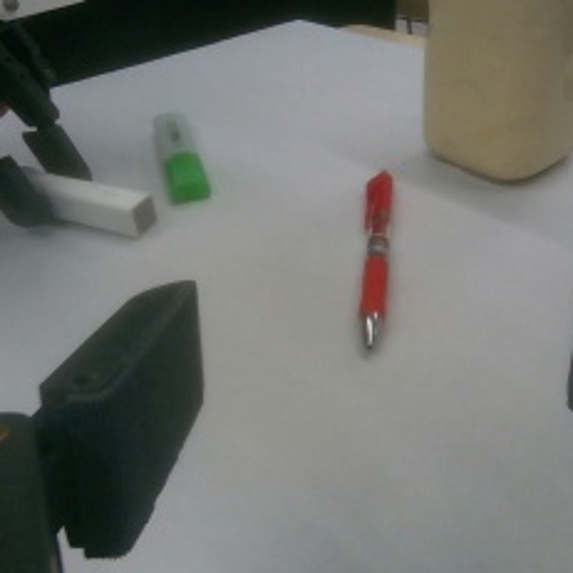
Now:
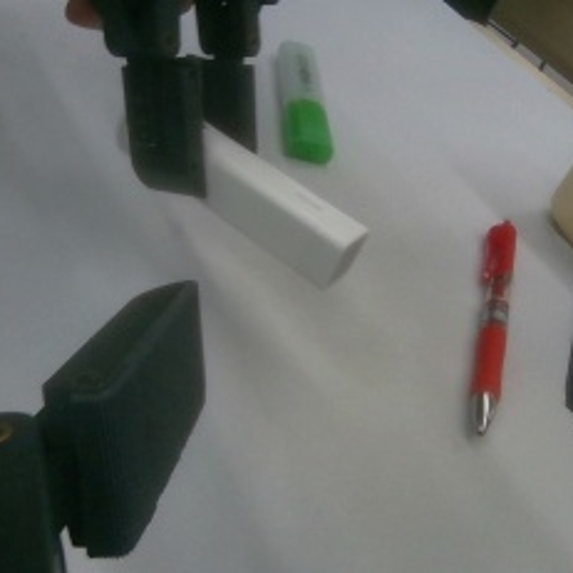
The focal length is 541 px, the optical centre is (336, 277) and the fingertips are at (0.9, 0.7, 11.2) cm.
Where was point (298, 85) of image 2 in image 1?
[170, 145]
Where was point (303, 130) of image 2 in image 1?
[177, 176]
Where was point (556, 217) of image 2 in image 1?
[433, 149]
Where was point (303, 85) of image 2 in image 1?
[175, 143]
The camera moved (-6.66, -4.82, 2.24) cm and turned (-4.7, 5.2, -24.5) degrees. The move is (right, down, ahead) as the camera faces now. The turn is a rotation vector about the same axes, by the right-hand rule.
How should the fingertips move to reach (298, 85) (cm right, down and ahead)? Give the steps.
Same point in image 1: (170, 145)
Lens distortion: small
With the camera's turn undone = (170, 145) rotated by (4.7, -5.2, 24.5) degrees = (195, 22)
Parallax in x = 195 - 298 = -103 px
Pixels from centre = 195 - 336 = -141 px
Depth = (focal length * move right - pixels from centre * move ahead) / parallax = (541 * (-6.66) - (-141) * 2.24) / (-103) = (-3603.06 - (-315.84)) / (-103) = -3287.22 / (-103) = 31.9 cm
Right of the camera = (x - centre x) * depth / focal length = (298 - 336) * 31.9 / 541 = -2.2 cm
Down from the camera = (y - centre y) * depth / focal length = (85 - 277) * 31.9 / 541 = -11.3 cm
Offset = (right, down, depth) - fingertips = (-2.2, -11.3, 31.9) - (0.9, 0.7, 11.2) = (-3.1, -12.0, 20.7) cm
Would the fingertips close on that exact spot? no
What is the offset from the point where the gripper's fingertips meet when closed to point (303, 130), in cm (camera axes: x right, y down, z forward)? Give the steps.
Same point in image 1: (177, 176)
Lens distortion: small
With the camera's turn undone = (177, 176) rotated by (4.7, -5.2, 24.5) degrees = (189, 56)
Parallax in x = 189 - 303 = -114 px
Pixels from centre = 189 - 336 = -147 px
Depth = (focal length * move right - pixels from centre * move ahead) / parallax = (541 * (-6.66) - (-147) * 2.24) / (-114) = (-3603.06 - (-329.28)) / (-114) = -3273.78 / (-114) = 28.7 cm
Right of the camera = (x - centre x) * depth / focal length = (303 - 336) * 28.7 / 541 = -1.8 cm
Down from the camera = (y - centre y) * depth / focal length = (130 - 277) * 28.7 / 541 = -7.8 cm
Offset = (right, down, depth) - fingertips = (-1.8, -7.8, 28.7) - (0.9, 0.7, 11.2) = (-2.7, -8.5, 17.5) cm
Would the fingertips close on that exact spot? no
